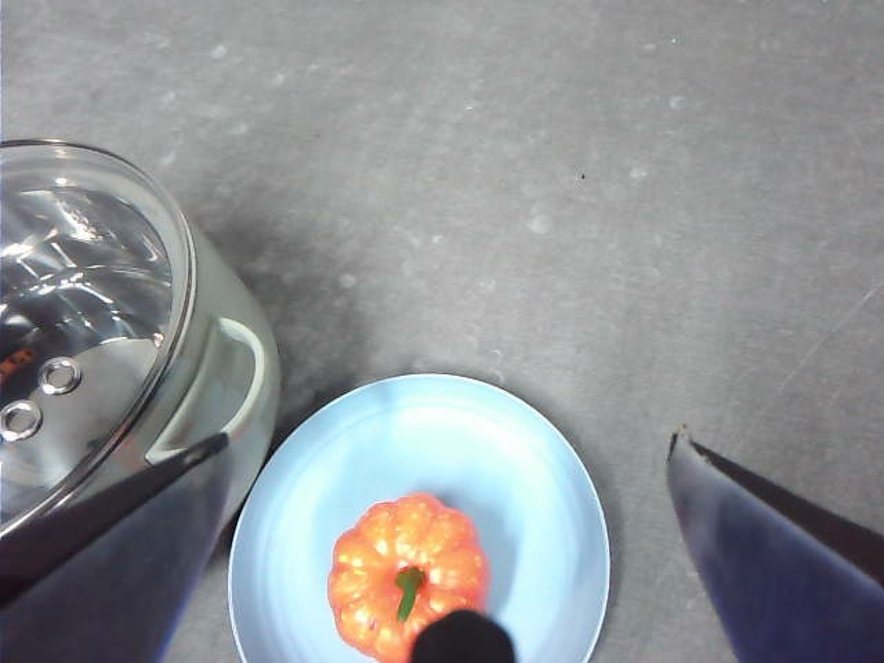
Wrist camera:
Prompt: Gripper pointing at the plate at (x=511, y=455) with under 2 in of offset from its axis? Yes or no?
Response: no

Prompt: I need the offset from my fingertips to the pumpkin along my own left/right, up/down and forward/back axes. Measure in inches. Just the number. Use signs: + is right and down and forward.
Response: (-0.8, +5.3, +4.4)

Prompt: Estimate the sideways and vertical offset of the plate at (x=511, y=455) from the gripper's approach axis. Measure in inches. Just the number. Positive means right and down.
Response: (+1.4, +5.1)

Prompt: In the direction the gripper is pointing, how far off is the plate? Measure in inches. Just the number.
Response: 7.8

